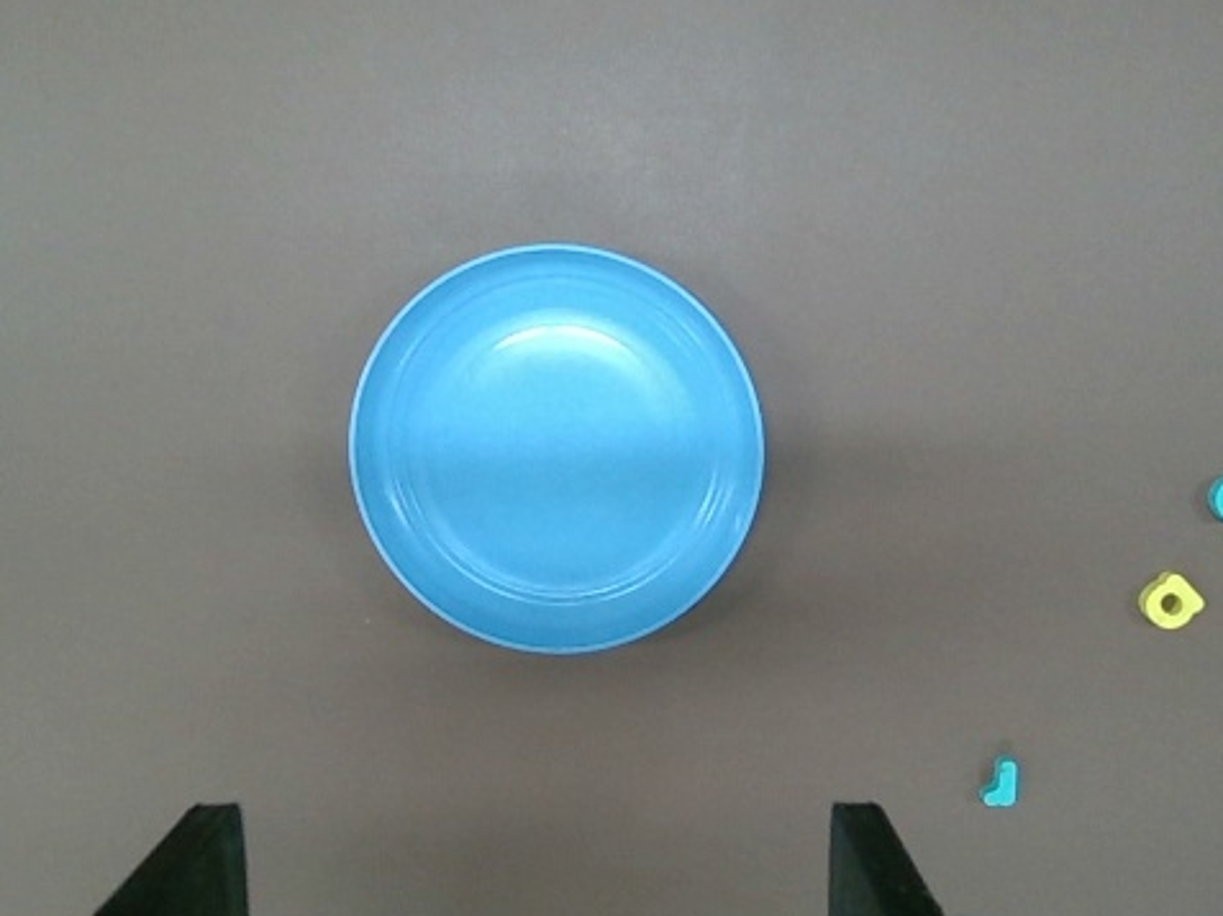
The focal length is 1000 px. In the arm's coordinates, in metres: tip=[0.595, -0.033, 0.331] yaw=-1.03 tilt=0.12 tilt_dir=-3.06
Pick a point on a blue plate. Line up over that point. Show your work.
Blue plate: pixel (557, 450)
Going straight down, the gripper lands at: (616, 446)
Error right in the image ≈ -0.029 m
Error up in the image ≈ -0.001 m
Image right, in the arm's axes = (cos(yaw), sin(yaw)) = (cos(-1.03), sin(-1.03)) = (0.515, -0.857)
Image up, in the arm's axes = (-sin(yaw), cos(yaw)) = (0.857, 0.515)
Move = error right · image right + error up · image up = -0.029 · (0.515, -0.857) + (-0.001) · (0.857, 0.515) = (-0.016, 0.024) m
Goal = tip + move = (0.595, -0.033) + (-0.016, 0.024) = (0.579, -0.009) m
Distance to move = √((-0.016)² + 0.024²) = 0.029 m
Lined up before the move (within 0.02 m)? 0.029 ≥ 0.02, so no
